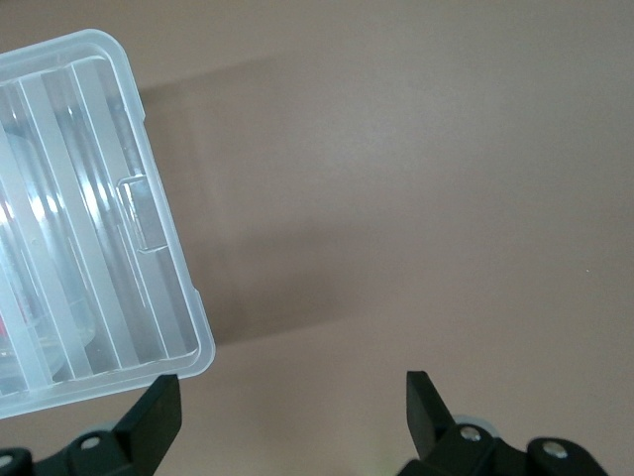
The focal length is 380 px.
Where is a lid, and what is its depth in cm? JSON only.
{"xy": [120, 295], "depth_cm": 53.7}
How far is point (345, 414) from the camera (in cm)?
64.6
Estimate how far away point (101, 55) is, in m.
0.383
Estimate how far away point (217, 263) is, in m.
0.615
